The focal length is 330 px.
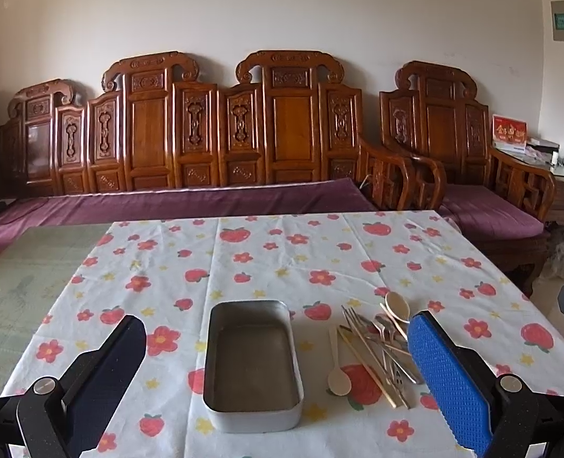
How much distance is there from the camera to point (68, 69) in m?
1.326

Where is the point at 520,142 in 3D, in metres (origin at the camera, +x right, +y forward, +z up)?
(1.452, 1.529, 0.519)

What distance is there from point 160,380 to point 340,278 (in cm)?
40.4

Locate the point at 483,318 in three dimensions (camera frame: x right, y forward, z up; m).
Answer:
(0.389, 0.524, -0.174)

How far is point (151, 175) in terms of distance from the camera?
1.494 m

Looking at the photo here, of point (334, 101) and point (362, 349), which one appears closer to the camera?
point (362, 349)

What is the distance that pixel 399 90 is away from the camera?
4.866 feet

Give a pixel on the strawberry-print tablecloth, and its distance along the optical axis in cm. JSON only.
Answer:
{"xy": [278, 268], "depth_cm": 70.0}

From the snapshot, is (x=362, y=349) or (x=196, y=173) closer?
(x=362, y=349)

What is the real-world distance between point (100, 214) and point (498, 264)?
5.543 feet

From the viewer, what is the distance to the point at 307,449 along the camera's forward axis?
1.078 ft

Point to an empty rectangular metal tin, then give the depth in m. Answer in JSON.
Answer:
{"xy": [254, 364], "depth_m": 0.455}

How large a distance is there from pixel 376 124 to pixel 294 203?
68.3 centimetres

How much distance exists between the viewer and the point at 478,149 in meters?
1.560

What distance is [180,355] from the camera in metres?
0.466

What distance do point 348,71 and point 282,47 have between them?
1.146ft

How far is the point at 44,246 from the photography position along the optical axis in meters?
0.759

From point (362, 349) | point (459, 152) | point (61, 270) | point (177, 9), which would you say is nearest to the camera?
point (362, 349)

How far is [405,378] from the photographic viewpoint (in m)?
0.422
